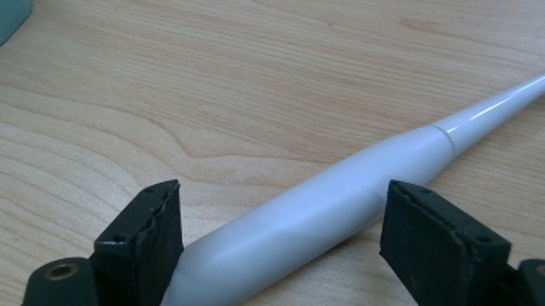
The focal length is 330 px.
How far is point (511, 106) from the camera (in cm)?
12.9
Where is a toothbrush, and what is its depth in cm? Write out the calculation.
Pixel: (262, 246)
Edges: (322, 172), (357, 231)
Span in pixels = sqrt((357 - 322)**2 + (231 - 172)**2) = 69 px
Physical span ~ 2.4 cm
Distance from the camera = focal length * physical span / span in pixels = 330 * 2.4 / 69 = 11.5 cm
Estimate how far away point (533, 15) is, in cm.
16.0
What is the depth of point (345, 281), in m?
0.116
